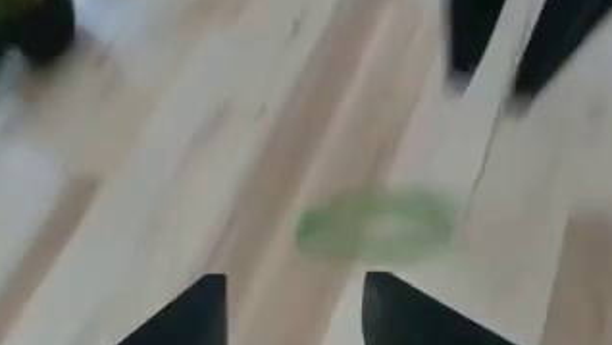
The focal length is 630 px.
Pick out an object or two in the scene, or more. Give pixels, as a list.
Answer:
- green rubber band (378, 222)

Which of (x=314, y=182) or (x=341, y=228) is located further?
(x=314, y=182)

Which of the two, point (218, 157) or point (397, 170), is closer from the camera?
point (397, 170)

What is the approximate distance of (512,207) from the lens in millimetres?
307

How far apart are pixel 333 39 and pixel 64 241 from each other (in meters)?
0.22

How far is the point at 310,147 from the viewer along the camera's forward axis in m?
0.36

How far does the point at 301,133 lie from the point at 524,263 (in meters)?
0.15

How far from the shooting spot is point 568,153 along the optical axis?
1.045 feet

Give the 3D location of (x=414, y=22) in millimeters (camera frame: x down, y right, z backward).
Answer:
(-95, 68, -410)

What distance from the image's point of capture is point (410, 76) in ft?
1.25

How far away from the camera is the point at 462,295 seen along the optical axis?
0.28 metres

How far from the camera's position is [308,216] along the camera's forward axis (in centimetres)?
33.3

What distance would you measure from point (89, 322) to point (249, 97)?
0.570 feet

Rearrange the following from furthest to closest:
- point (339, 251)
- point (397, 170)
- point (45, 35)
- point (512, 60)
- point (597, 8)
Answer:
1. point (45, 35)
2. point (512, 60)
3. point (397, 170)
4. point (339, 251)
5. point (597, 8)

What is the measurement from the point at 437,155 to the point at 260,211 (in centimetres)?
9.9

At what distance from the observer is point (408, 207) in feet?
1.06

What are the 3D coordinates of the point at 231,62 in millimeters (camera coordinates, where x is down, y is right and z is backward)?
(-76, -53, -436)

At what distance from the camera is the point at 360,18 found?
42.9cm
